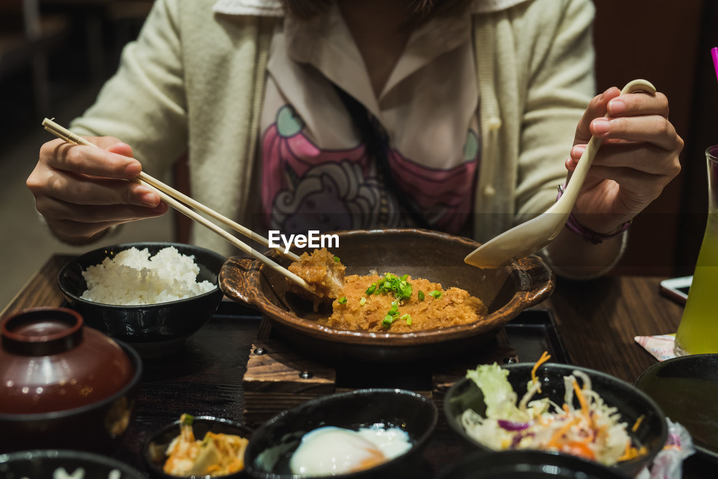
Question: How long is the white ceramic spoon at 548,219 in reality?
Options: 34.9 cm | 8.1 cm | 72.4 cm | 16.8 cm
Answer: 16.8 cm

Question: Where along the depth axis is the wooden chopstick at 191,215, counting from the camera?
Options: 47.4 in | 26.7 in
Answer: 26.7 in

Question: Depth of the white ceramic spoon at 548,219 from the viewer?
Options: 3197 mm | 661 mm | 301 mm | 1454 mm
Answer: 661 mm

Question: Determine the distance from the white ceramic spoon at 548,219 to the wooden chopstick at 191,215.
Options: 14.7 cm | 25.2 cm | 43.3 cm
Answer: 25.2 cm

